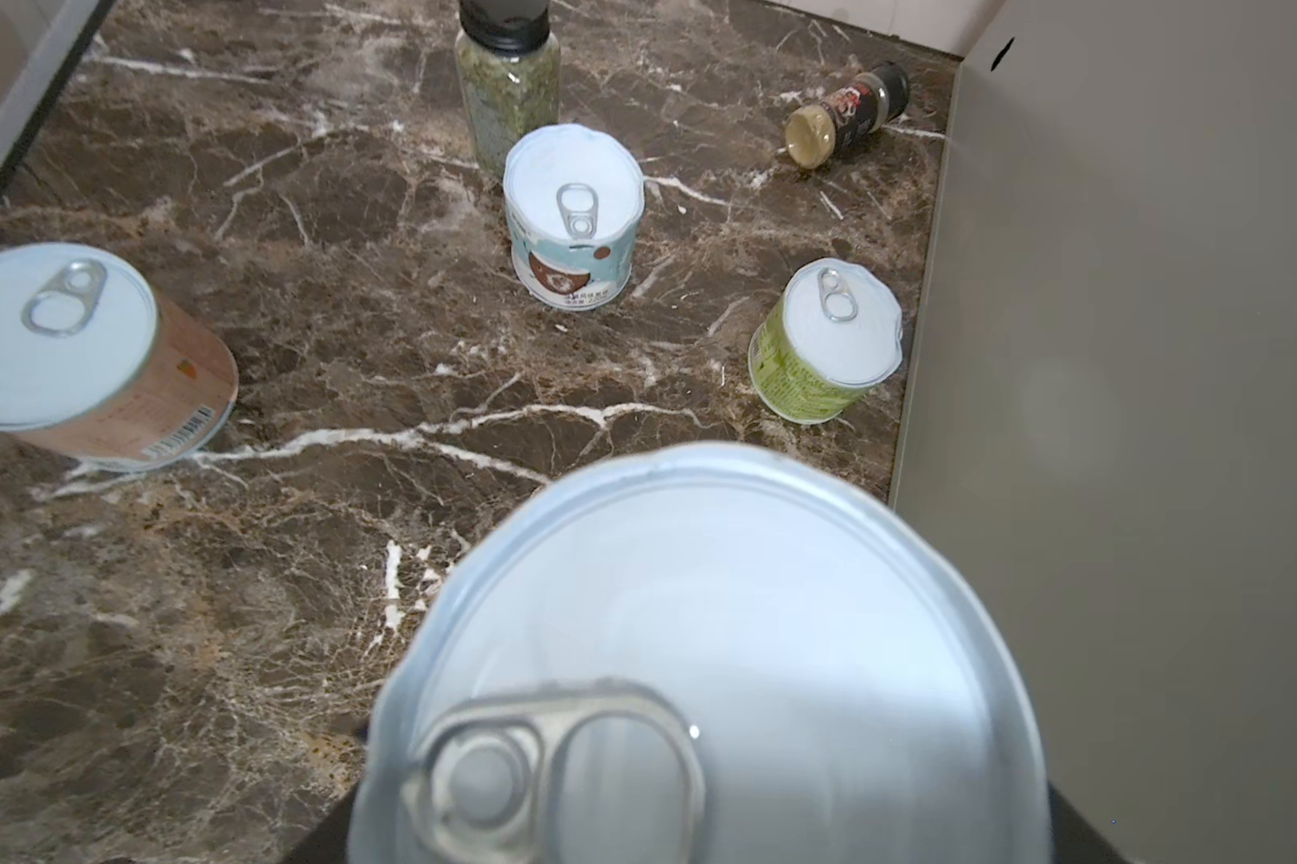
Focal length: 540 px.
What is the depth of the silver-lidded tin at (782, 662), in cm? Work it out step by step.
Real size ≈ 8.4 cm
Edge pixels: (401, 662), (1012, 662)
Apparent size = 1012 - 401 = 611 px
Depth = focal length · real size / apparent size = 540 · 8.4 / 611 = 7.4 cm
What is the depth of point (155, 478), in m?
0.26
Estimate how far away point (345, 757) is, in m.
0.24
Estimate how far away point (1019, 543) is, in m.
0.22
